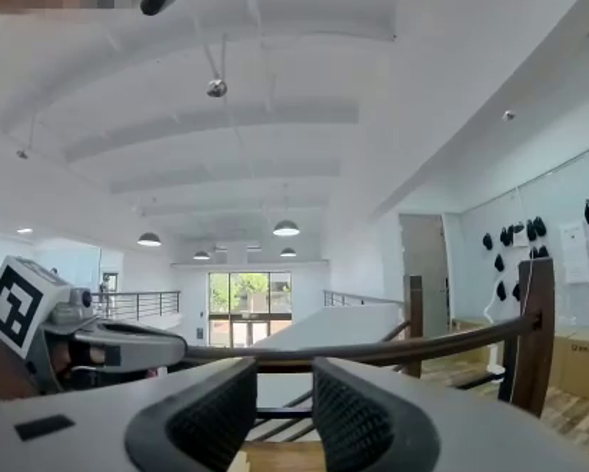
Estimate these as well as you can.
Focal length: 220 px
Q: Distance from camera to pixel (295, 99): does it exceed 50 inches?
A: Yes.
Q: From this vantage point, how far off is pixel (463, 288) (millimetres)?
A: 3040 millimetres or so.
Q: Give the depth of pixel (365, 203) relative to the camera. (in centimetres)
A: It's 303.1 centimetres away.
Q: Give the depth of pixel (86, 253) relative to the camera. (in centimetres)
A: It's about 427.5 centimetres away.
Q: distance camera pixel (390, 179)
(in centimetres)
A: Roughly 219.8 centimetres from the viewpoint.
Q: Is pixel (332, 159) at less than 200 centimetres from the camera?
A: No.
